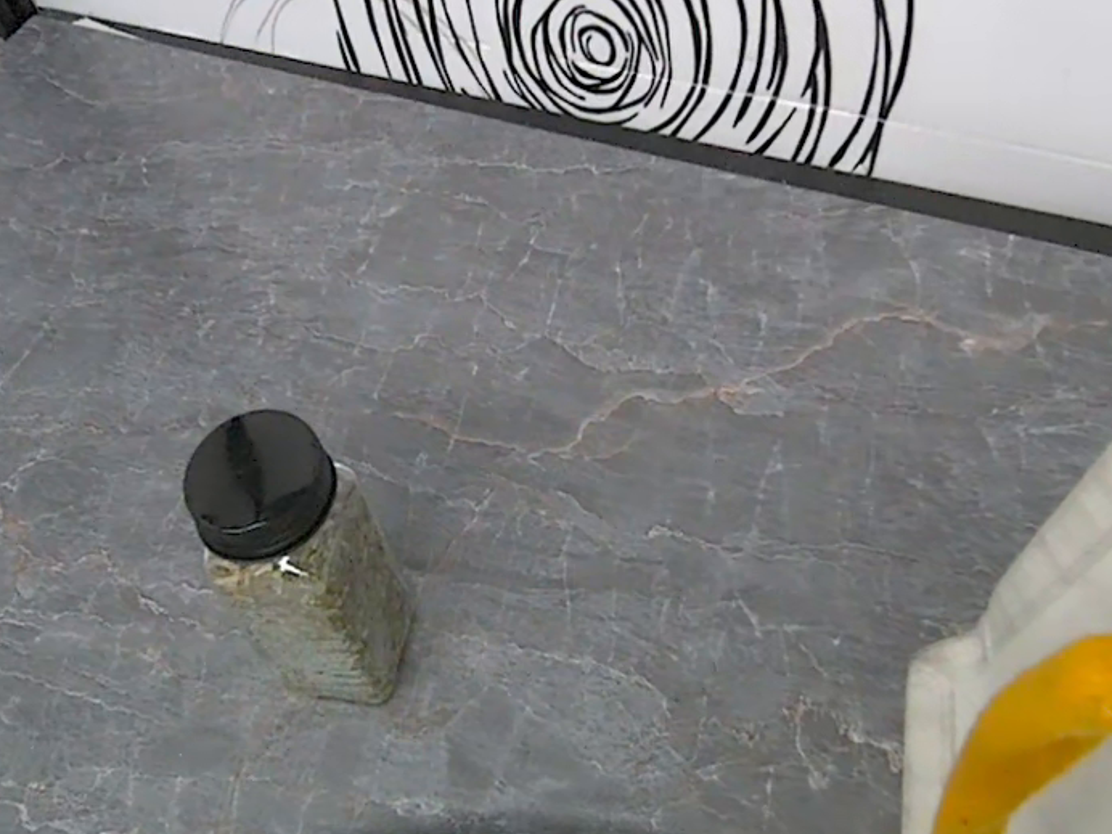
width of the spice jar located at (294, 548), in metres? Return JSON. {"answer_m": 0.049}
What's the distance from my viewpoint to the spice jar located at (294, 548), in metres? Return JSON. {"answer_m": 0.309}
